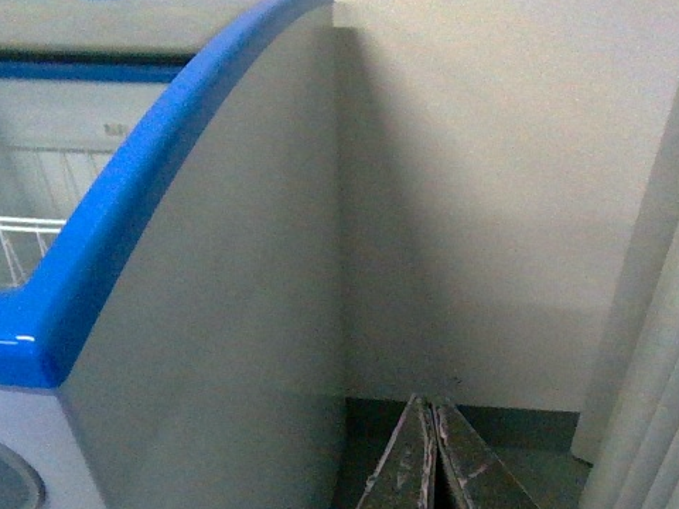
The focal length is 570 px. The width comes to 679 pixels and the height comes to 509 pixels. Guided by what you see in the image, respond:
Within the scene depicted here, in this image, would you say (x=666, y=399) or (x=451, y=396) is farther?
(x=451, y=396)

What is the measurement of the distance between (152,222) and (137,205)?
0.015 m

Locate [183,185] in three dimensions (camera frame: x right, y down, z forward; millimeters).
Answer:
(-84, -37, 315)

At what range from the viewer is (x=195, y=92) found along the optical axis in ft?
1.112

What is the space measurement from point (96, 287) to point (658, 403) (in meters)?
0.615

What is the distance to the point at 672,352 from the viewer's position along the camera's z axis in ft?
1.877

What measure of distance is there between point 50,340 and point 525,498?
194 millimetres

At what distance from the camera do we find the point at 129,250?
0.263 metres

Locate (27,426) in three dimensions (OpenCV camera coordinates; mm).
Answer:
(-126, 70, 231)

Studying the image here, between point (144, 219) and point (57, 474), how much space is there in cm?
11.9

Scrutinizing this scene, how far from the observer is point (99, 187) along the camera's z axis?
0.903 feet

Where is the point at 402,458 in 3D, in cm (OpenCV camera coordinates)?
(0.9, 2.9, 7.7)

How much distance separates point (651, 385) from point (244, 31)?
1.848ft

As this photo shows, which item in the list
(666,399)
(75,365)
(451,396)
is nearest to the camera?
(75,365)

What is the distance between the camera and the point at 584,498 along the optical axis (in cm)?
83.6

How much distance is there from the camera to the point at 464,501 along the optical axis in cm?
7.0

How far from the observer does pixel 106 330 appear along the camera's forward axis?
0.813ft

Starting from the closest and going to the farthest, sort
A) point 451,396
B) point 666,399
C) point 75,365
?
point 75,365 → point 666,399 → point 451,396

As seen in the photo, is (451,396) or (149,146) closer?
(149,146)

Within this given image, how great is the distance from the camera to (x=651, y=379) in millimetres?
614

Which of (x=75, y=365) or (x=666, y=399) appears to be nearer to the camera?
(x=75, y=365)

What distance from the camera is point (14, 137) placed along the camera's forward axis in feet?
2.505
